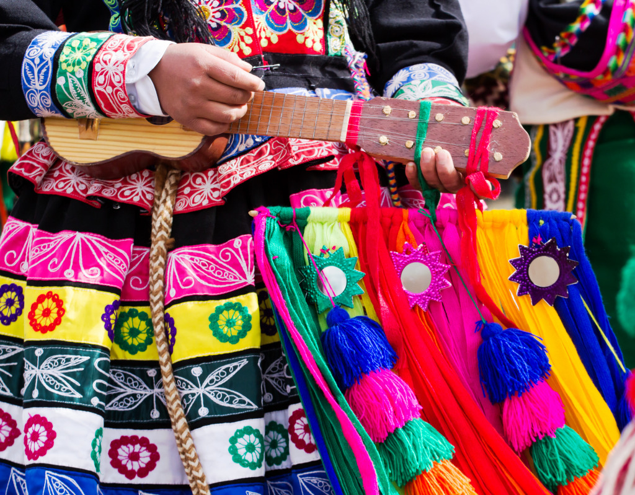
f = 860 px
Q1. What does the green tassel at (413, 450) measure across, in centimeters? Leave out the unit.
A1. 7.2

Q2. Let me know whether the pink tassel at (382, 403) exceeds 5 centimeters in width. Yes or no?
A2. yes

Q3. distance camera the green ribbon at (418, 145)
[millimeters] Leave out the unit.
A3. 1068

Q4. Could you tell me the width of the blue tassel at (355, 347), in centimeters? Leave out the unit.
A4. 8.4

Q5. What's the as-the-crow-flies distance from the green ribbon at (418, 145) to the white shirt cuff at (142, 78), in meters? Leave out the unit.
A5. 0.345

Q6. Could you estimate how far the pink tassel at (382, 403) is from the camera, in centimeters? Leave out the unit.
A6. 96.3

